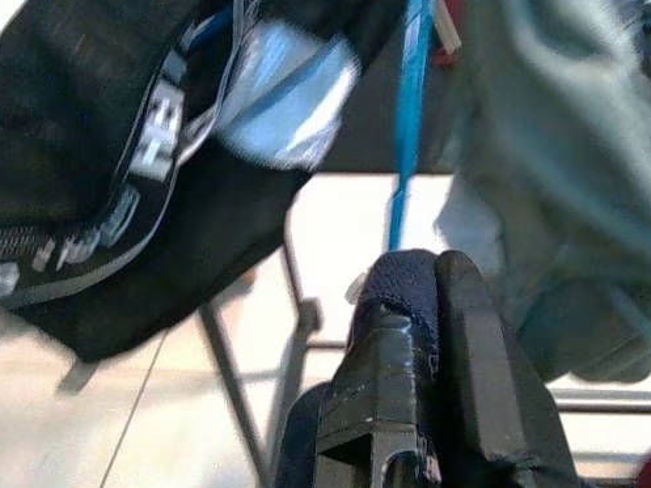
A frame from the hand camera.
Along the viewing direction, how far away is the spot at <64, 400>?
93.7 centimeters.
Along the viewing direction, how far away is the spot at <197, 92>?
30.0 centimeters.
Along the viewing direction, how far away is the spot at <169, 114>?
27.7 centimeters.
